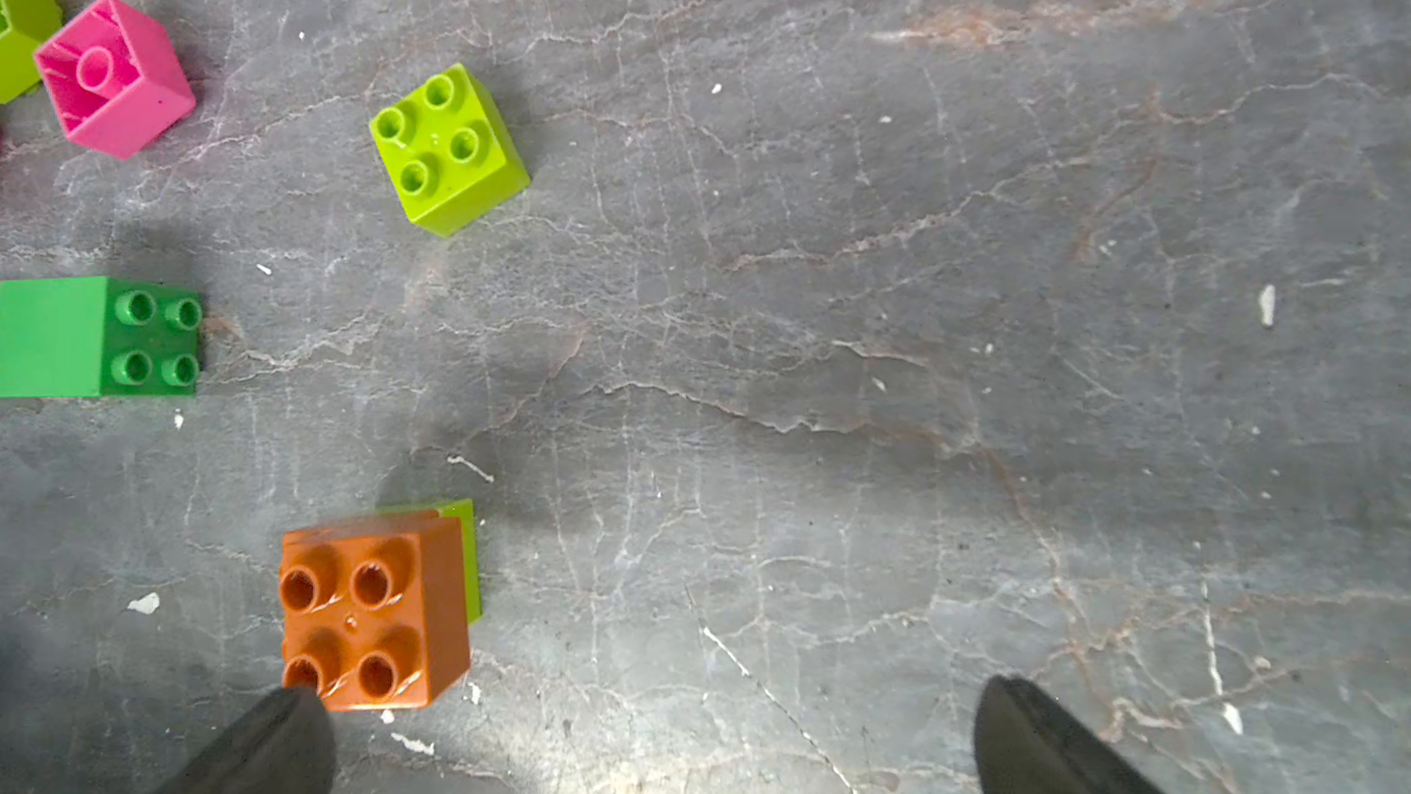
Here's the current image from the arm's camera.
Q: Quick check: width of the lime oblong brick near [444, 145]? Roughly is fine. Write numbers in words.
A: Thirty-three millimetres
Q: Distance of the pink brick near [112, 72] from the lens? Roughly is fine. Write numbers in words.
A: Two hundred nine millimetres
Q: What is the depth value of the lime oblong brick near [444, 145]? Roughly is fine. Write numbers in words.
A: One hundred eighty-seven millimetres
